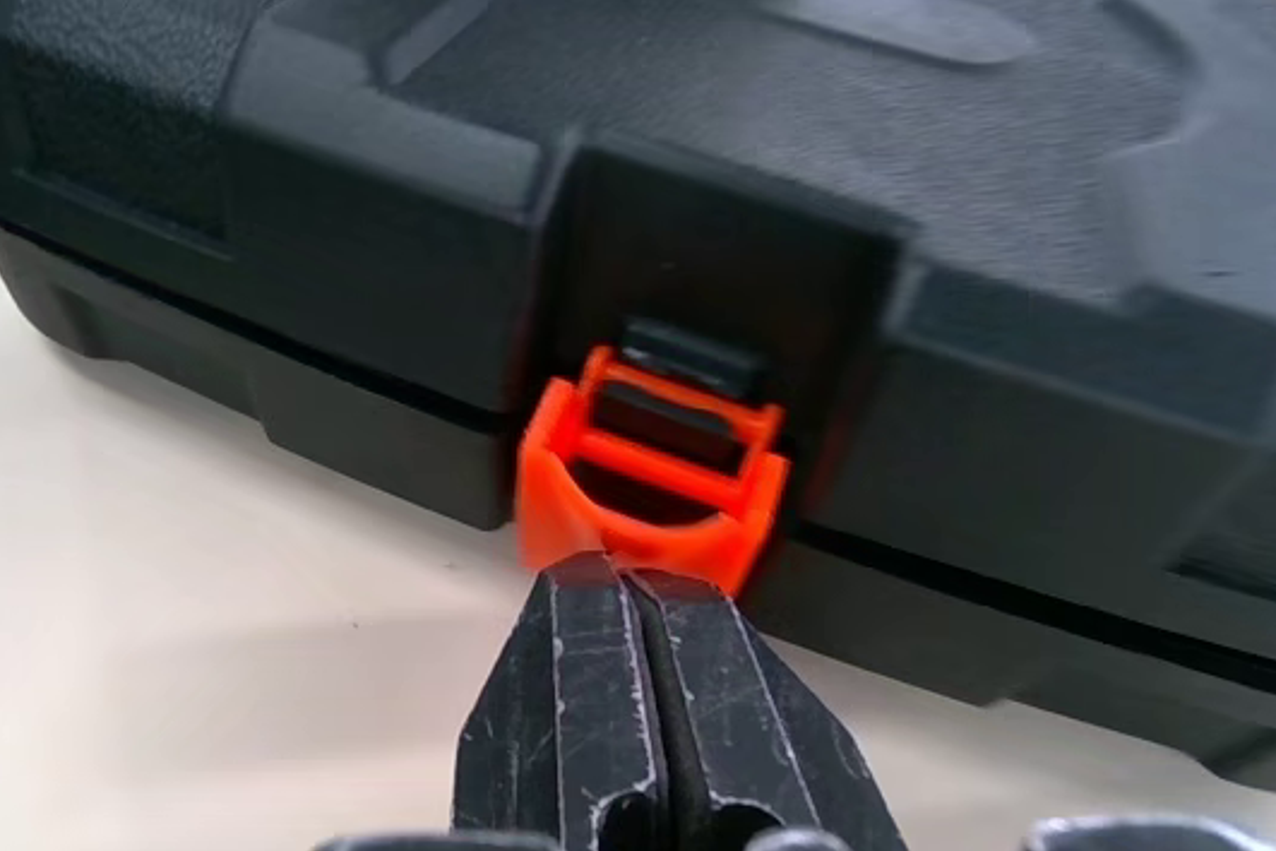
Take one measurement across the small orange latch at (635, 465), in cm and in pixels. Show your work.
Real size ≈ 2.7 cm
Opposite edges: (520, 451), (782, 484)
Size in pixels = √((782 - 520)² + (484 - 451)²) = 264 px
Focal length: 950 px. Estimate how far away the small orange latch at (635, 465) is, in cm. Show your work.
Depth = focal length × real size / size in pixels = 950 × 2.7 / 264 = 9.7 cm
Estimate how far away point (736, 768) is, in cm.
6.3
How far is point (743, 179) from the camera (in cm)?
9.4
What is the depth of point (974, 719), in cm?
12.6
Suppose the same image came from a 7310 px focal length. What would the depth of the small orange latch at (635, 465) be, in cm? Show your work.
Depth = focal length × real size / size in pixels = 7310 × 2.7 / 264 = 74.8 cm
